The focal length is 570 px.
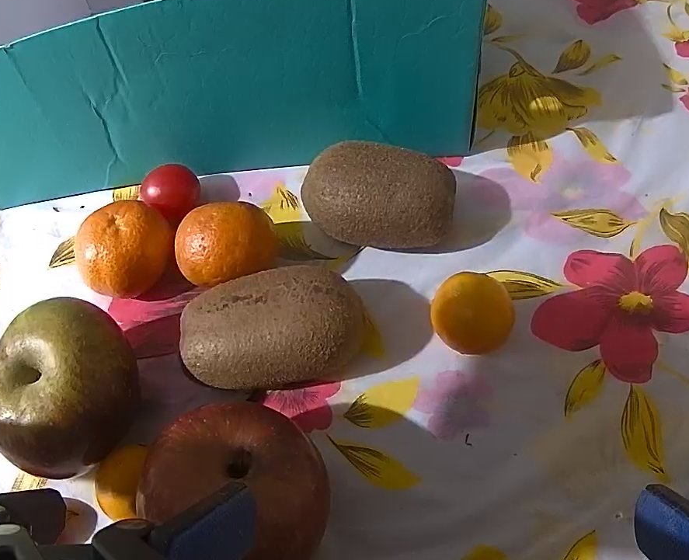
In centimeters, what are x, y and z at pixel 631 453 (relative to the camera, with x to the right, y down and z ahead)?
(11.1, 6.7, 19.8)

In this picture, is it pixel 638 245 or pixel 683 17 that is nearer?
pixel 638 245

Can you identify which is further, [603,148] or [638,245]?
[603,148]

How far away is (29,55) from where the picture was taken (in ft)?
0.704

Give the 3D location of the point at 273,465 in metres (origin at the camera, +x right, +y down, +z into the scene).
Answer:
(-0.023, 0.056, 0.170)

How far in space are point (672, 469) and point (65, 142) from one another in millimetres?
314

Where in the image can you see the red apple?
(250,472)

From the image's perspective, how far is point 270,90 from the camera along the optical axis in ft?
0.805

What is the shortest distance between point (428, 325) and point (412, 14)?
5.03 inches

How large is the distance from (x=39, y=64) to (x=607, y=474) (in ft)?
0.962

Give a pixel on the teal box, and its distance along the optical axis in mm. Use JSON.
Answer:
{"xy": [219, 60], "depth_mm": 229}

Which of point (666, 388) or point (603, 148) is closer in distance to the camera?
point (666, 388)

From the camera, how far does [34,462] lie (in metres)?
0.181

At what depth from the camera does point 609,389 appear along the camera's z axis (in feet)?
0.696

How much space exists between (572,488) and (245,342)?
0.133 metres

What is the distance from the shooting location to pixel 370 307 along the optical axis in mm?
244

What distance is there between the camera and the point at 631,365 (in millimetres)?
216

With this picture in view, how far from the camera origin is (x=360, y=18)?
0.705 ft

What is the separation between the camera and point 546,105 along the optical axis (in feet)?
0.976
